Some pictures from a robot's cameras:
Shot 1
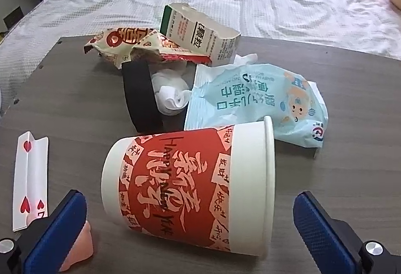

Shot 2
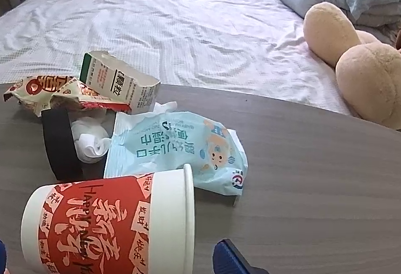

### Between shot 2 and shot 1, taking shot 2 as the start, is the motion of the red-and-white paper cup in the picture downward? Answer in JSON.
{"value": "no"}

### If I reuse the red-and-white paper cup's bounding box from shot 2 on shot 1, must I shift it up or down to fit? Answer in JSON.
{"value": "up"}

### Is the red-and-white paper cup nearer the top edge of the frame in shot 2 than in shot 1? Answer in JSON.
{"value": "no"}

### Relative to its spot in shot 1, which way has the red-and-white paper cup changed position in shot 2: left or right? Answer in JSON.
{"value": "left"}

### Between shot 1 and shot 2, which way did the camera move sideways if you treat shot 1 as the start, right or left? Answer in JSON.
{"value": "right"}

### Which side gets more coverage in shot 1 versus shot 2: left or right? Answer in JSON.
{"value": "left"}

